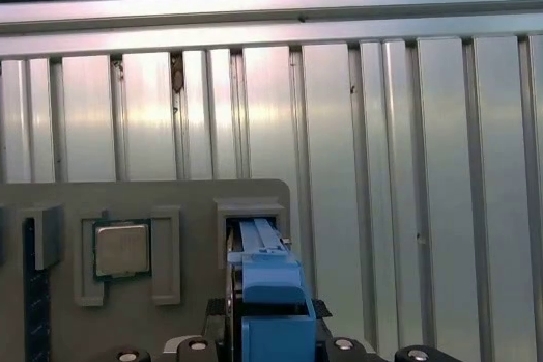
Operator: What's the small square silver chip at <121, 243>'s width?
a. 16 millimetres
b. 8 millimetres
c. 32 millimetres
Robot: c.
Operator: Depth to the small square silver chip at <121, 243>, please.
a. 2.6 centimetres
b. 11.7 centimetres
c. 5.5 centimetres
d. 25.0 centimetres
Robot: d.
